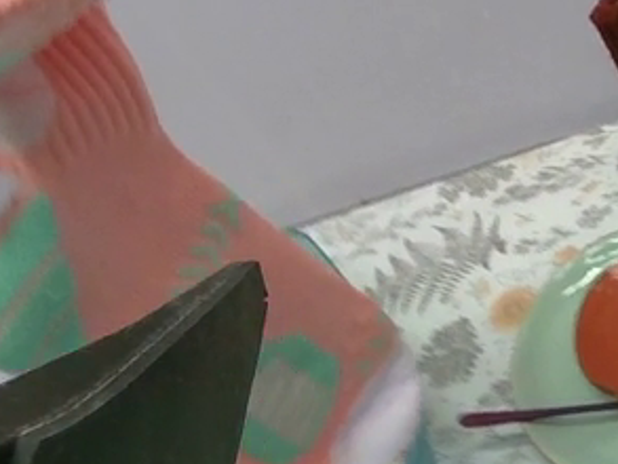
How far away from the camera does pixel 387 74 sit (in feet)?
2.466

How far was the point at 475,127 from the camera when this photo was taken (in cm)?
76.6

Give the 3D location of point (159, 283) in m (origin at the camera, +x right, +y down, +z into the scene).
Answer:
(-0.046, 0.016, 0.273)

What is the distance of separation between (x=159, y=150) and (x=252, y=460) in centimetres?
11.6

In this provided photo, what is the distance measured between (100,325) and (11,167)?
0.172ft

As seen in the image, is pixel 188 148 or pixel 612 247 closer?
pixel 612 247

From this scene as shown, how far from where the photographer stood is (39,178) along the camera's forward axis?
23.8 cm

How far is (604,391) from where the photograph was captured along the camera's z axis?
49.7 cm

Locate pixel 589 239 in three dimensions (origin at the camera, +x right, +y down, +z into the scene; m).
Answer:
(0.215, 0.006, 0.614)

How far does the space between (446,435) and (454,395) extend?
33 mm

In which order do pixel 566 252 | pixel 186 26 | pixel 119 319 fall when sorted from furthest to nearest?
pixel 186 26
pixel 566 252
pixel 119 319

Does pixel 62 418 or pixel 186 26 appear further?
pixel 186 26

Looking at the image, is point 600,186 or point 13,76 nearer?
point 13,76

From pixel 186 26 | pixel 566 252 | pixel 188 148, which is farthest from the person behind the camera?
pixel 188 148

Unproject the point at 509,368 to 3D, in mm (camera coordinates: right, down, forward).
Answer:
(143, 97, 584)

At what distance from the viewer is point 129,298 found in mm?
266

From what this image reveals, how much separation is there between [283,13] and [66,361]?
66.7 cm

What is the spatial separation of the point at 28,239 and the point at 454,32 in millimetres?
531

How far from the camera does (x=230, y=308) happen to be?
13.4 cm

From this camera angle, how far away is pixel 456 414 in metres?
0.589

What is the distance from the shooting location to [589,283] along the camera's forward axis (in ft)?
1.835

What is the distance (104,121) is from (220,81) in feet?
1.901

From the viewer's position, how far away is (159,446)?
0.344 ft
